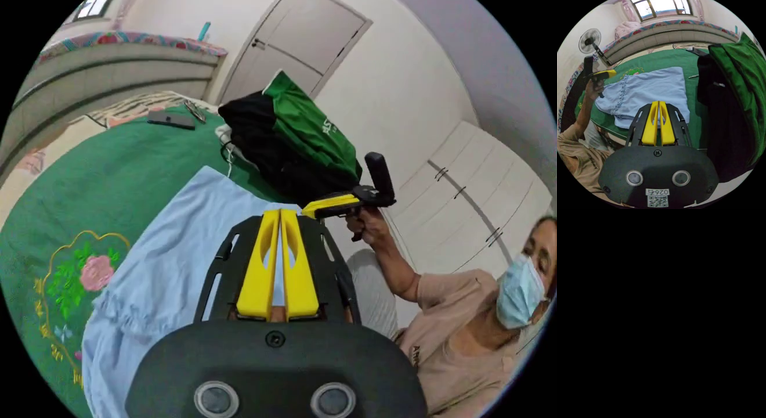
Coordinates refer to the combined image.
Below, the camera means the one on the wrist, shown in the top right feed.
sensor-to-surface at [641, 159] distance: 4 cm
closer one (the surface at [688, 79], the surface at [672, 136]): The surface at [672, 136]
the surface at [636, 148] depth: 5 cm
